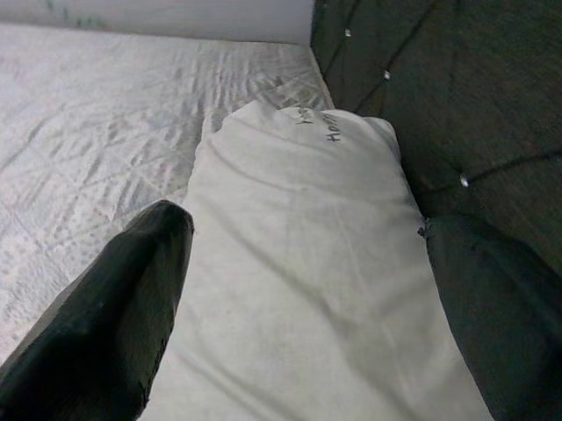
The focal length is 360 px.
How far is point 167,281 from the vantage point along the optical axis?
8.0 cm

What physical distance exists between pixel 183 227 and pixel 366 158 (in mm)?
400

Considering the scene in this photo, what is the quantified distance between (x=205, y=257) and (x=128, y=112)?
0.596 metres

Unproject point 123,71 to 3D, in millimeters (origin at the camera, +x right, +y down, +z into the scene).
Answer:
(-433, -367, 957)

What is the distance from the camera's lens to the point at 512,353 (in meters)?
0.068

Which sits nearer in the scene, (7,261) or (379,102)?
(7,261)

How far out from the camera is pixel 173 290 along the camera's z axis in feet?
0.279

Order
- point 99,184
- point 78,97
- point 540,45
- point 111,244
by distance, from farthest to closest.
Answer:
point 78,97
point 99,184
point 540,45
point 111,244

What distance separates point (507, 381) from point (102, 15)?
1.422 m

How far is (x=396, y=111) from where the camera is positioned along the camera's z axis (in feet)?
1.888

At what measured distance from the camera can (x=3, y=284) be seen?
1.516ft

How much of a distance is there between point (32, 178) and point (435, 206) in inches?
25.82

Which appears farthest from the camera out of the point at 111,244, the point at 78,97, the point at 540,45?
the point at 78,97

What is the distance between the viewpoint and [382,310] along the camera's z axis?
29.4 cm

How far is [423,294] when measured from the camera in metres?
0.315

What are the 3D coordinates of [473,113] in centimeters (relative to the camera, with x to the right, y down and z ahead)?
(21.0, -10.4, 39.4)

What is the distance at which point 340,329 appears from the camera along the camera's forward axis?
27.7cm

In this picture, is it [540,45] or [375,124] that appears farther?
[375,124]

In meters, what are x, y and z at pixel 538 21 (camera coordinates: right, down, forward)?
(0.224, -0.163, 0.316)

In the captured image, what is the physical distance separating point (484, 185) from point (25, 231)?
24.44 inches

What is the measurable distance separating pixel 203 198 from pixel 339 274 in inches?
7.66

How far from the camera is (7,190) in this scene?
58.8 centimetres

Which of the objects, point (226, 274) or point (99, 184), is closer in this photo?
point (226, 274)
